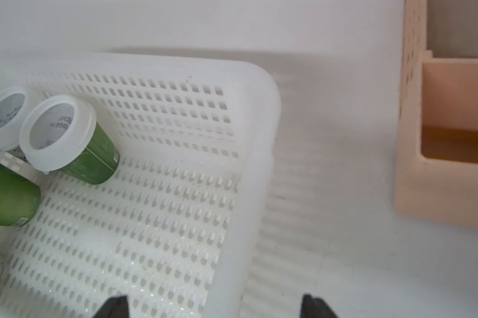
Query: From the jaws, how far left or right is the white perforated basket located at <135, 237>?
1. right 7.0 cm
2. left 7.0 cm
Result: 2
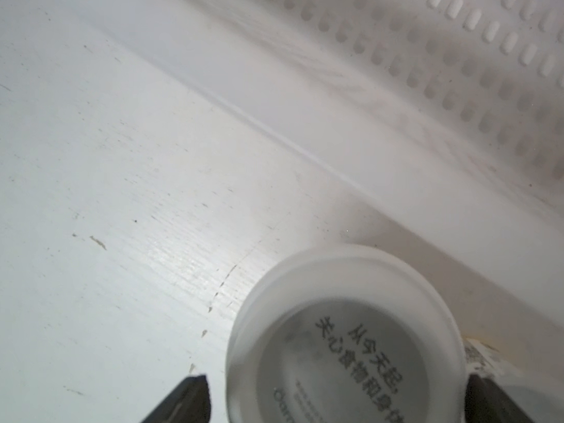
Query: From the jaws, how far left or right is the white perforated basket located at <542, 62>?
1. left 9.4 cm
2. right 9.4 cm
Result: 2
